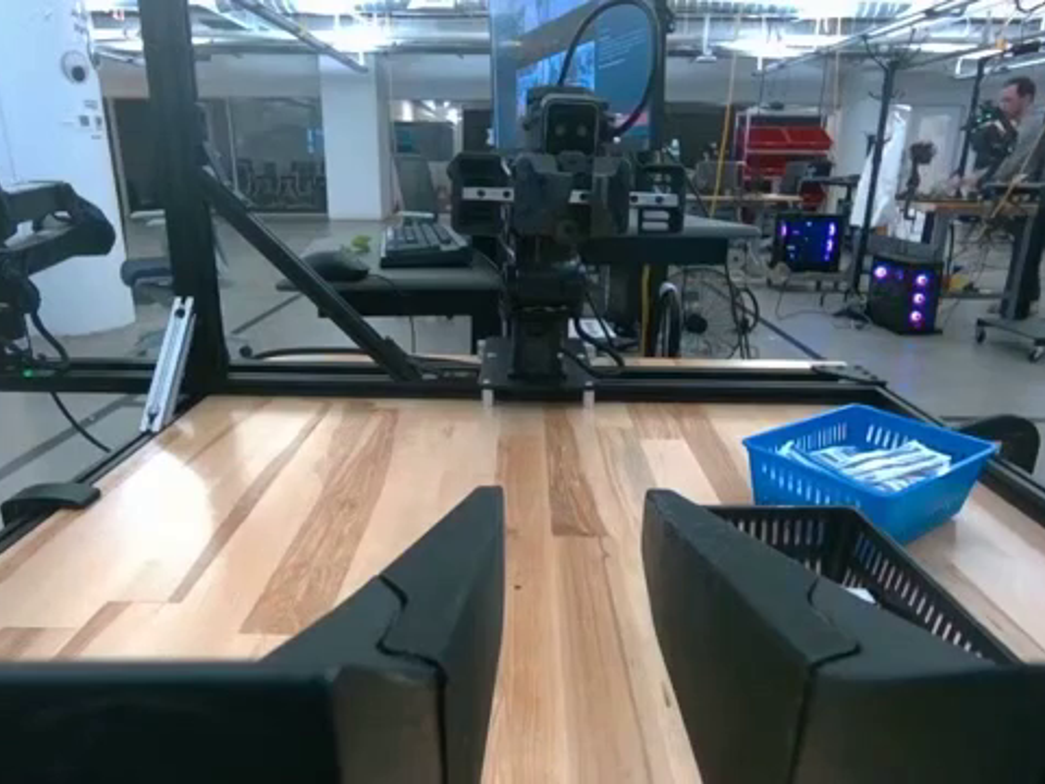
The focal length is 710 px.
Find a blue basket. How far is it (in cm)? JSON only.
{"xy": [911, 510], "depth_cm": 44.7}
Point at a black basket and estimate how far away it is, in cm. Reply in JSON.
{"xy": [824, 536], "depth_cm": 41.7}
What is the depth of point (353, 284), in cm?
105.0
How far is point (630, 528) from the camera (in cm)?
49.9
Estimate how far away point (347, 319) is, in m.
0.76
